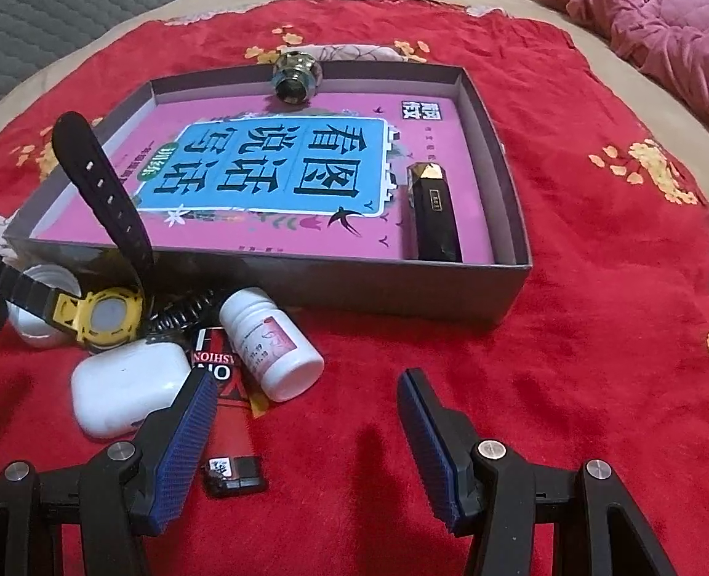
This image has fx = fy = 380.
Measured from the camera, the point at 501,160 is 0.20 meters away.
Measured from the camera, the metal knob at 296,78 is 0.27 meters away.
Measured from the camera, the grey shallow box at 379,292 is 0.16 meters away.
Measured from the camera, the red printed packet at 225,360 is 0.16 meters away.
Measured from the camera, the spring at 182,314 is 0.16 meters away.
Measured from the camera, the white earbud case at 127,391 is 0.14 meters away.
